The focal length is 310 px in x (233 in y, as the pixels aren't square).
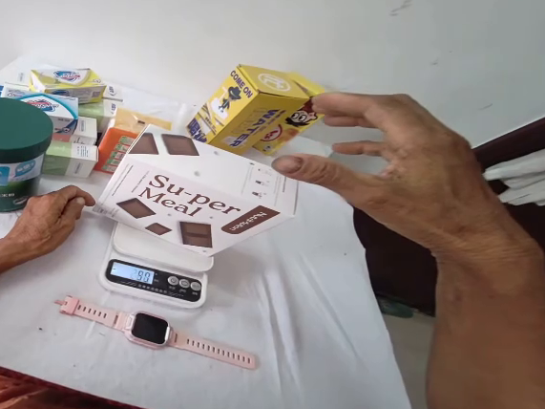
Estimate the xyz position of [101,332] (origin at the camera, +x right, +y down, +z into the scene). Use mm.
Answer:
(-155, 183, 291)

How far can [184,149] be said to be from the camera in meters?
0.309

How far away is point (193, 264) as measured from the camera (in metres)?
0.394

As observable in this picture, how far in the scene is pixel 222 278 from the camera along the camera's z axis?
44.5cm

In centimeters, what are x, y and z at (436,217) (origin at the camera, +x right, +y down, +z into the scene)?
(8.4, 1.1, 26.9)

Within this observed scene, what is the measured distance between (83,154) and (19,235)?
0.187 metres

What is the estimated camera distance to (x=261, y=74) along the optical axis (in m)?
0.561

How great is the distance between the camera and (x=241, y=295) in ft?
1.476

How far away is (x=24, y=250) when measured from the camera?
0.239 metres

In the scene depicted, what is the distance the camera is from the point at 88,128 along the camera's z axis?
38.6 cm

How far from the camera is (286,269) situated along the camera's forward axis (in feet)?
1.753

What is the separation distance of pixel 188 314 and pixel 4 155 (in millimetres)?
317

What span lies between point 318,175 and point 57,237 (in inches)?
9.17

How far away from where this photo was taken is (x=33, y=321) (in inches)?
9.74

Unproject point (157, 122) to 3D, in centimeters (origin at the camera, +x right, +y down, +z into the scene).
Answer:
(-13.6, -15.4, 42.9)

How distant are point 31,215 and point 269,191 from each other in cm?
23.7
